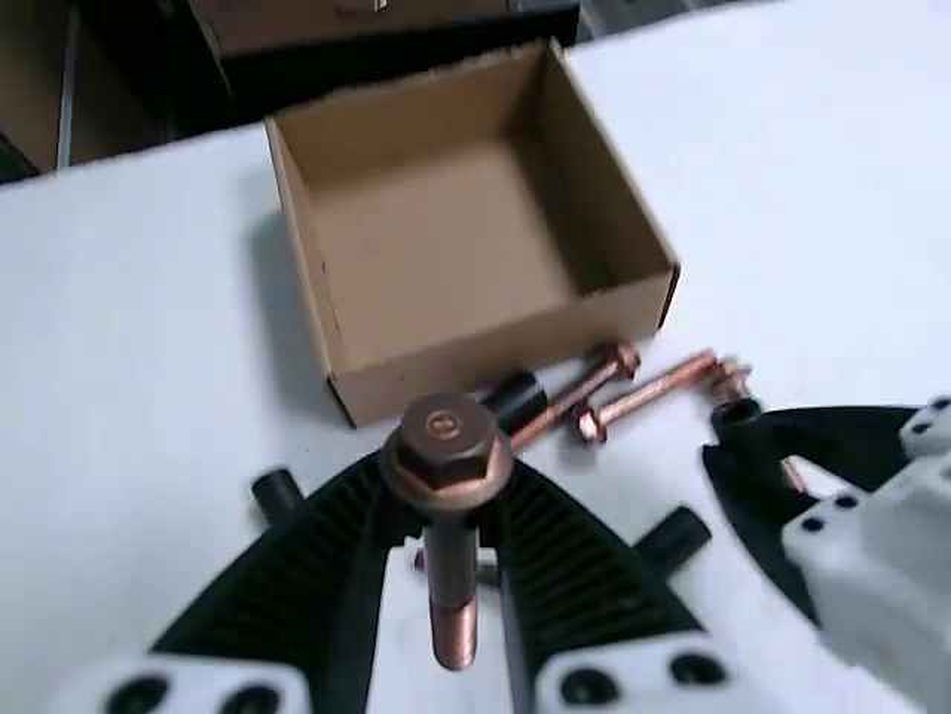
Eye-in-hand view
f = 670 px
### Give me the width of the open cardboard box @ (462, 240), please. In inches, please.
6.3 in

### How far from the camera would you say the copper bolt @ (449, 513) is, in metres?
0.116 m

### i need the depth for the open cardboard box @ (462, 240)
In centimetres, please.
37.5 cm

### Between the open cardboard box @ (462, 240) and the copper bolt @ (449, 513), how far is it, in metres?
0.275 m

